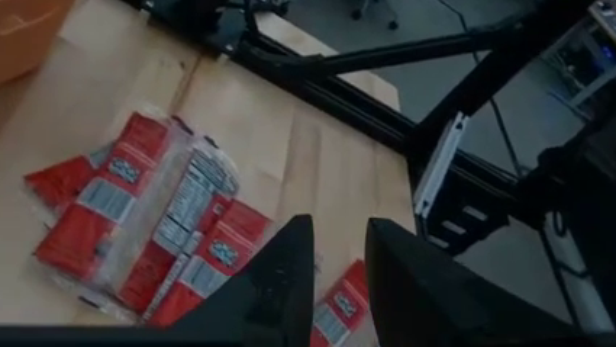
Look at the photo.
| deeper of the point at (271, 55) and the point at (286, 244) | point at (271, 55) |
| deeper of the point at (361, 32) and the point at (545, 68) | point at (545, 68) |
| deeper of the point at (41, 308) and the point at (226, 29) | point at (226, 29) |
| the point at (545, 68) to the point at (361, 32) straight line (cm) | 280.0 |
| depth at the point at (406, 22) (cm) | 351.8 |
